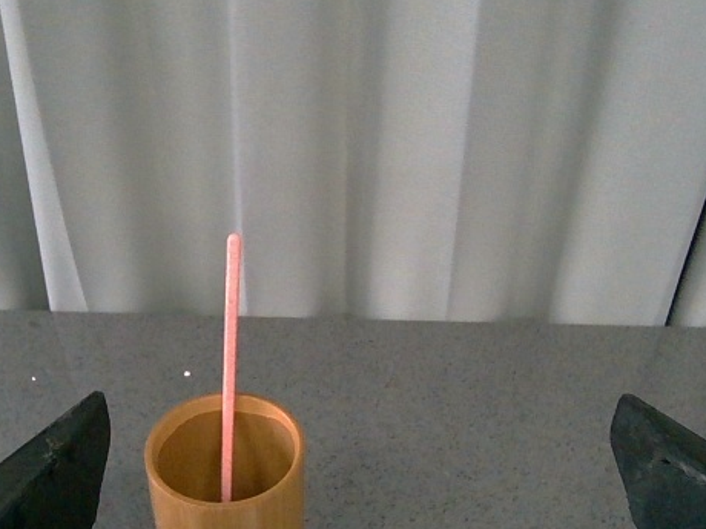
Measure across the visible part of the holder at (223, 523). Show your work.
True span ≈ 7.5 cm
Edge pixels: (154, 513), (303, 513)
Span in the image = 303 − 154 = 149 px
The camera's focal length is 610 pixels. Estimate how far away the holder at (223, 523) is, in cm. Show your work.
Depth = focal length × true span / span in the image = 610 × 7.5 / 149 = 30.7 cm
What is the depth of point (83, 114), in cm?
54.1
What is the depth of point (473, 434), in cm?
49.6
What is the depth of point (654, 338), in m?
0.612
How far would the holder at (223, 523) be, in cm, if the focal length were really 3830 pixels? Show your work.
Depth = focal length × true span / span in the image = 3830 × 7.5 / 149 = 192.8 cm
